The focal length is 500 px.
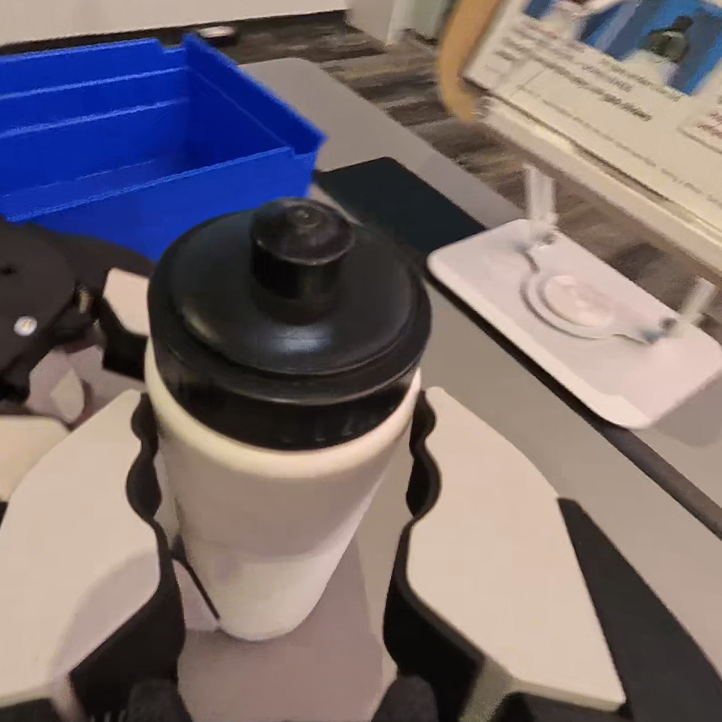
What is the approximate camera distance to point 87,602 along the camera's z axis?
0.063 metres

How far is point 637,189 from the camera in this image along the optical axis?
1.098ft

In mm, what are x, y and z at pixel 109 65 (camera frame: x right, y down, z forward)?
(-225, -256, 442)

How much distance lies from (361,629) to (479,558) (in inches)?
8.34

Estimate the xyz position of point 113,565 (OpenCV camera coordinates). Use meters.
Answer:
(-0.038, 0.032, 0.069)

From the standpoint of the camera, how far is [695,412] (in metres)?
0.429

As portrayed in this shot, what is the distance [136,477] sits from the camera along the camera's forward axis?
9.0 centimetres

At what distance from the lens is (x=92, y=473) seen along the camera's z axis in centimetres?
8.7

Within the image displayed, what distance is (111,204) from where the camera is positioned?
0.989 ft

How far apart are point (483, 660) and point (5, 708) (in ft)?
0.193

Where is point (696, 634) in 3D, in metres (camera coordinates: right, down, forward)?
(0.188, 0.160, 0.301)

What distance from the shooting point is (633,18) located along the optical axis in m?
0.336

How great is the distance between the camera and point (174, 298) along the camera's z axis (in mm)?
103

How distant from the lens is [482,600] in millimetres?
72
